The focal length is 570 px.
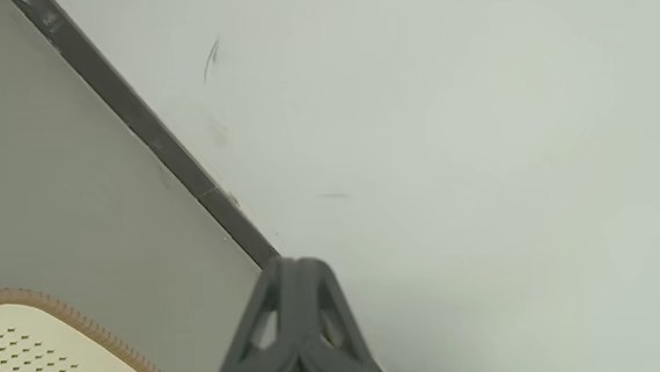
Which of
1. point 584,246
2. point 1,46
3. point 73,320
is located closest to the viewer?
point 73,320

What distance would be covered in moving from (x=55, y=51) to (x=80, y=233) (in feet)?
0.921

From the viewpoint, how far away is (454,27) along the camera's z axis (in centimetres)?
73.6

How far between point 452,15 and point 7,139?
1.883 feet

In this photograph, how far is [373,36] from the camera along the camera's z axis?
0.756 meters

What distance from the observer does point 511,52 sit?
2.442ft

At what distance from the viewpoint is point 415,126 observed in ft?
2.689

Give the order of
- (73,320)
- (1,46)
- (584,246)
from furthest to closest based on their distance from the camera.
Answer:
(584,246)
(1,46)
(73,320)

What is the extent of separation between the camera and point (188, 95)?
84.2 centimetres

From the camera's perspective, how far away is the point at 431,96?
793 millimetres

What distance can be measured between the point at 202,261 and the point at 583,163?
59.0 centimetres

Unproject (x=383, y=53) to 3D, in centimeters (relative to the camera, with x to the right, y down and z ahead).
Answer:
(7.2, -17.4, 76.9)

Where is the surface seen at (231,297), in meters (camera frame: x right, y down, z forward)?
(-0.162, 0.184, 0.911)

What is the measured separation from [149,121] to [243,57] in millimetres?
191

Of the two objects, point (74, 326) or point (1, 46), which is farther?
point (1, 46)

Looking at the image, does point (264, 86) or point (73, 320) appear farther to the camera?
point (264, 86)

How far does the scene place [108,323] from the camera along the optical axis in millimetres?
693

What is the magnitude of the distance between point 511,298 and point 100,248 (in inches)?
26.62

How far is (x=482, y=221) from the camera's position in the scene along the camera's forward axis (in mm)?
894

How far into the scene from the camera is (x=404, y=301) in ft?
3.342

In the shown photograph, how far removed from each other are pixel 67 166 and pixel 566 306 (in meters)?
0.827

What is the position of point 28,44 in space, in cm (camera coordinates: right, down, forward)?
(-41.6, -19.6, 77.2)
